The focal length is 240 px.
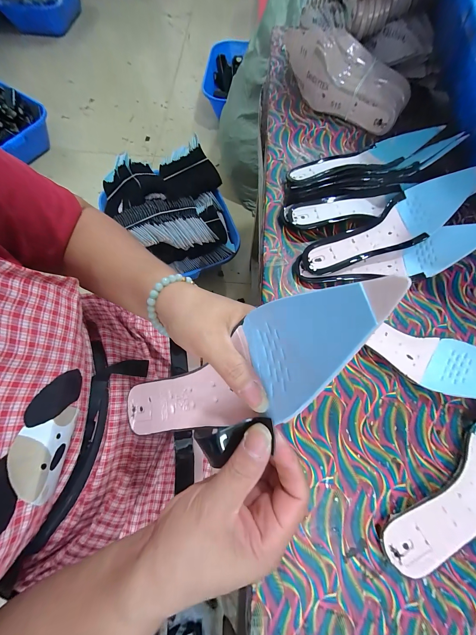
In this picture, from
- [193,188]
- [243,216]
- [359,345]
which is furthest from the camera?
[243,216]

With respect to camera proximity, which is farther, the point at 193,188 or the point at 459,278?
the point at 193,188

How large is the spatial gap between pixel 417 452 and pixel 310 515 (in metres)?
0.147

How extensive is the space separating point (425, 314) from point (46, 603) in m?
0.501

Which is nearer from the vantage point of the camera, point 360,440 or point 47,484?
point 47,484

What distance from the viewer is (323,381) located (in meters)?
0.125

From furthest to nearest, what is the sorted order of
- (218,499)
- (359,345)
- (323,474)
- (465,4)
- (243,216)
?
(243,216) > (465,4) > (323,474) > (218,499) > (359,345)

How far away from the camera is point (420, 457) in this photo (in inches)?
10.93

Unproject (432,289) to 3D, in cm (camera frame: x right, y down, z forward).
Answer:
(29.1, -4.2, 35.2)

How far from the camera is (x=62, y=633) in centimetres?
16.2

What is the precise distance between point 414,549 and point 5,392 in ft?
1.323

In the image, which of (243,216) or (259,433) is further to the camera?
(243,216)

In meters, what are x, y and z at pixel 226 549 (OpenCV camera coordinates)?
(-0.007, 0.138, 0.140)

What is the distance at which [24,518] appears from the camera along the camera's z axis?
0.571 feet

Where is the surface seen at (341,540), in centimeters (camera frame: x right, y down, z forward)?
(11.0, 23.7, 25.0)

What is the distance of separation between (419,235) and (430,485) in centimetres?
32.6

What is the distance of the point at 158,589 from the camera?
14.2cm

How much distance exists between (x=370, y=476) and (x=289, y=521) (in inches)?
7.19

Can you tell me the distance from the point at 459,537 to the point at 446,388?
148 millimetres

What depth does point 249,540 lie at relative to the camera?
0.474 ft

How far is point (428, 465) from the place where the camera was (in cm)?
27.5

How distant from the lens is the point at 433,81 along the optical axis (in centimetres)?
47.9

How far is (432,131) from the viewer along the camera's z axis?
0.403 m
